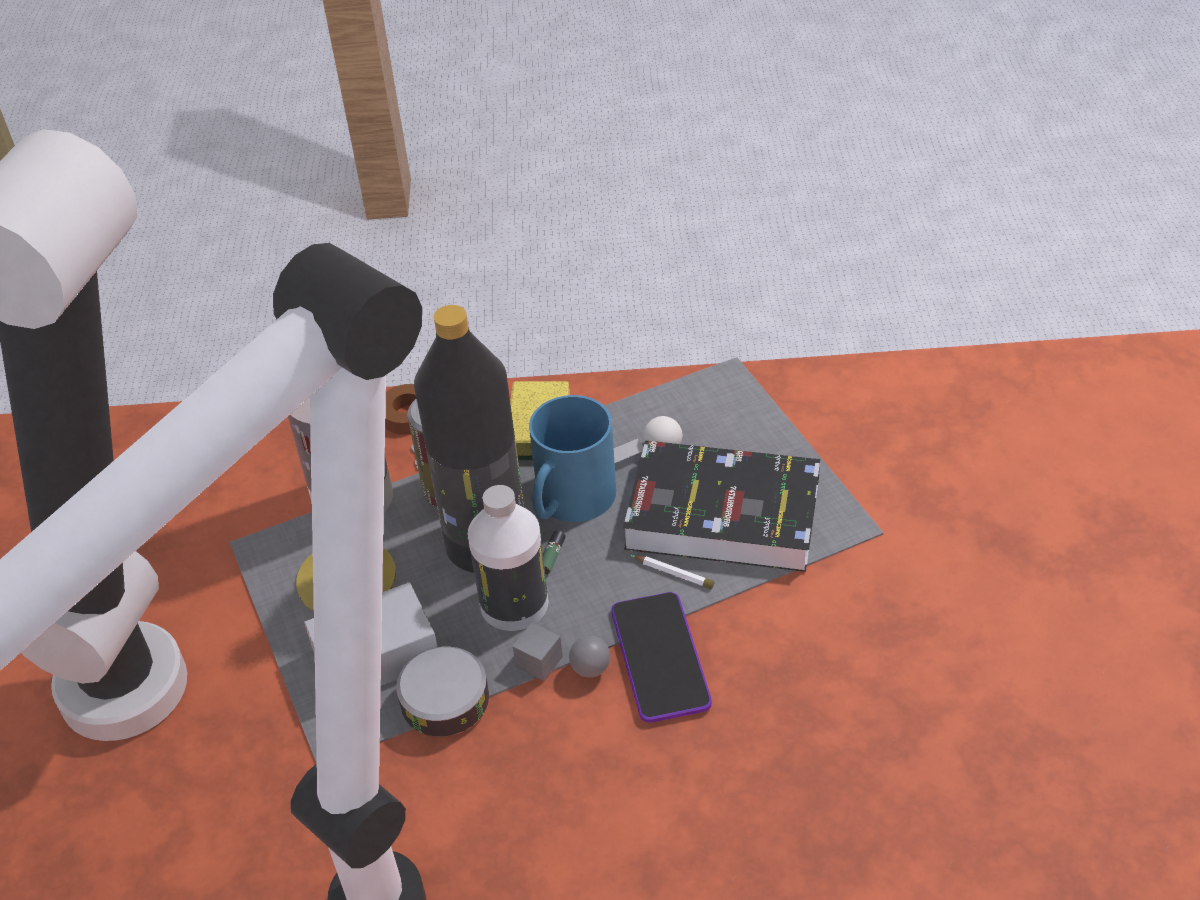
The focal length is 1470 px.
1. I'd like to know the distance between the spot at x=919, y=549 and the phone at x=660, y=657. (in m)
0.30
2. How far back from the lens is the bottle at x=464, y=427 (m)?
1.37
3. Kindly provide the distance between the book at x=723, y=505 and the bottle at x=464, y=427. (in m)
0.31
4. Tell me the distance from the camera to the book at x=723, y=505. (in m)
1.52
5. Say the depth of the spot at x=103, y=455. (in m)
1.17
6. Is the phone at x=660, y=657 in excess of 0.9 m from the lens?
Yes.
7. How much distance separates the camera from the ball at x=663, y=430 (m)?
1.60
